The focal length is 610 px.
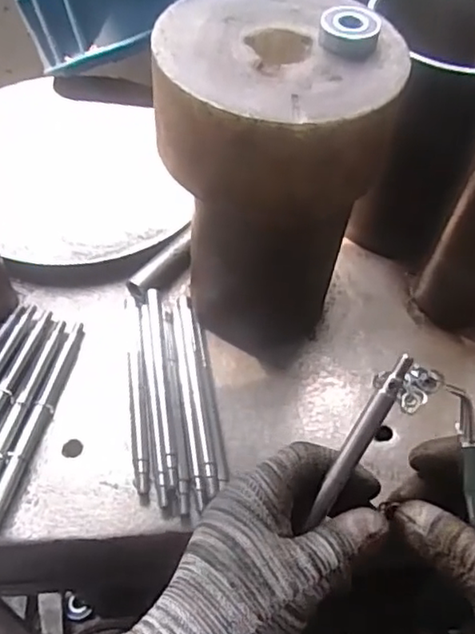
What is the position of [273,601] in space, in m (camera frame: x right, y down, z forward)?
(0.017, 0.130, 0.277)

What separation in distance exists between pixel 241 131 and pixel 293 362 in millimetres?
212

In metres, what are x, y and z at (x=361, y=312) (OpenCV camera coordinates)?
(0.105, -0.004, 0.516)

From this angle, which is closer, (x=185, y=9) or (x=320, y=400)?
(x=185, y=9)

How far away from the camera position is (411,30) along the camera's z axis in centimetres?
51.1

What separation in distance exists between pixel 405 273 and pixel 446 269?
5.8 cm

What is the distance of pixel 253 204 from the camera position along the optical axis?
13.72 inches

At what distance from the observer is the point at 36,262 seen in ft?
1.635

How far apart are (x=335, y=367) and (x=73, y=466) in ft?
0.685

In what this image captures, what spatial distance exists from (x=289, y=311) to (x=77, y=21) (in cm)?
36.7

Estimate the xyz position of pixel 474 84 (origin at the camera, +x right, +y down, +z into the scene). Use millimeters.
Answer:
(180, -177, 466)

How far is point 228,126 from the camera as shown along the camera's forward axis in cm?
31.7

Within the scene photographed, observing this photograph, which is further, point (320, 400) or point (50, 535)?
point (320, 400)

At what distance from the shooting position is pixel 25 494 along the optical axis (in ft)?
1.330

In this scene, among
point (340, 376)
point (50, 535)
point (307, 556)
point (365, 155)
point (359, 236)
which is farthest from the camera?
point (359, 236)

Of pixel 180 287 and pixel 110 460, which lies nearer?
pixel 110 460

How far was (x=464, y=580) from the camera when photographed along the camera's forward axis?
11.27 inches

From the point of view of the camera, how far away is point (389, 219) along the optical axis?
21.11 inches

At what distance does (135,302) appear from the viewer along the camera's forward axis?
0.497m

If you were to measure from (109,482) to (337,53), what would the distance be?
30.7 cm

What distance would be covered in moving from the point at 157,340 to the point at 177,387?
0.133 ft

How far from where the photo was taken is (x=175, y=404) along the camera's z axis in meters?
0.440

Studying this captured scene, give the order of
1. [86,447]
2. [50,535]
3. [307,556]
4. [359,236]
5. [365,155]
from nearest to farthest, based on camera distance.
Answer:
1. [307,556]
2. [365,155]
3. [50,535]
4. [86,447]
5. [359,236]
